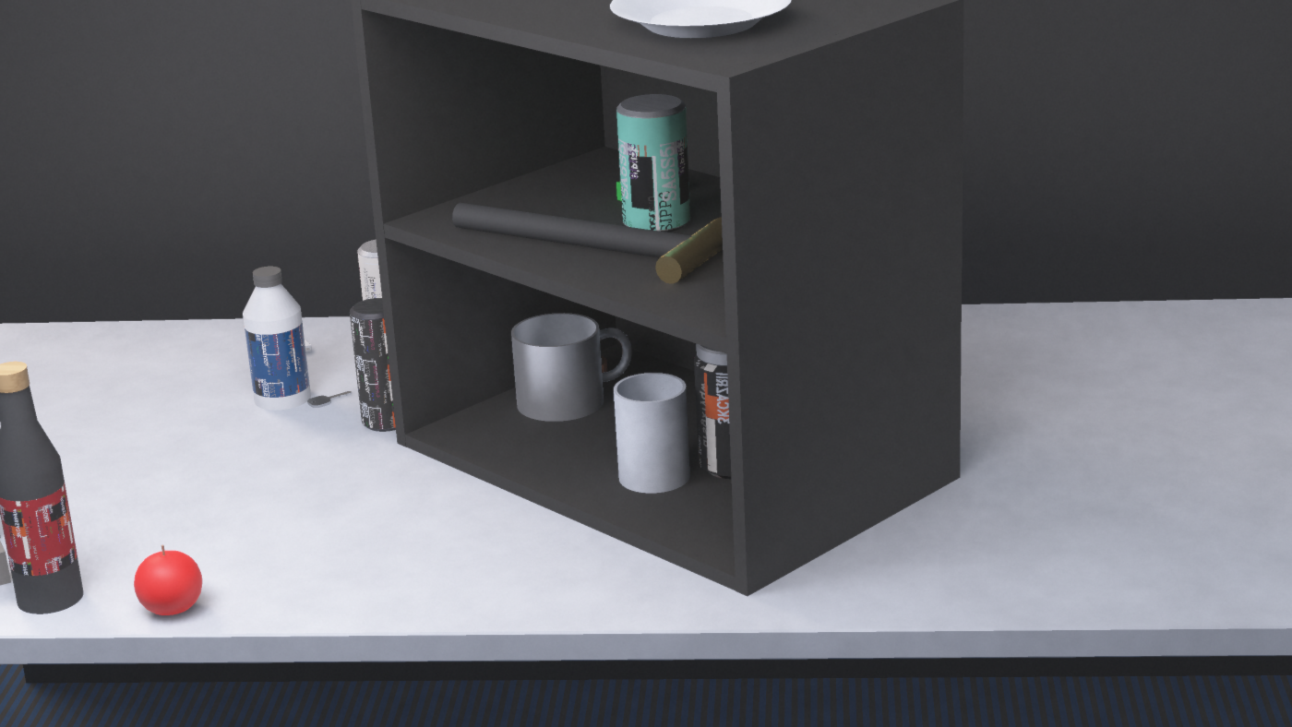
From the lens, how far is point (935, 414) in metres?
2.109

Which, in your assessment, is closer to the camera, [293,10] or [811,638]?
[811,638]

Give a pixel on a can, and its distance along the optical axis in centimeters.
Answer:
(653, 162), 209.7 centimeters

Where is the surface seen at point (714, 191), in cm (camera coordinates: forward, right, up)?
(223.5, 7.0, 17.4)

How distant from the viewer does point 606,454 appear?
2221mm

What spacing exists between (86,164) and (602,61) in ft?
3.708

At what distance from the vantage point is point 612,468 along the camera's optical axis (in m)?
2.191

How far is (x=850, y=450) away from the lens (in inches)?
79.80

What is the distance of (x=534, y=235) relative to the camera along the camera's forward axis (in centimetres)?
211.7

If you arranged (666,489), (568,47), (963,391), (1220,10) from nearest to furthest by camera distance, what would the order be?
(568,47), (666,489), (963,391), (1220,10)

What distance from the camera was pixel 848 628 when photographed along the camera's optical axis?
191.3 centimetres

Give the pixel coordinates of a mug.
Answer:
[562, 365]

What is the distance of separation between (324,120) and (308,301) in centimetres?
24.6

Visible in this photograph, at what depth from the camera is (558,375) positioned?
2.278m

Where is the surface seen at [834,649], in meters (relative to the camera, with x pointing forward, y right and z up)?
(1.920, 0.164, -0.248)

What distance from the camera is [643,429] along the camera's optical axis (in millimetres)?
2111

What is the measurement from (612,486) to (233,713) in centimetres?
107.3

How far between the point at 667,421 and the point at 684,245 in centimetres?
18.7

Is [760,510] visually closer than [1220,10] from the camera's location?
Yes
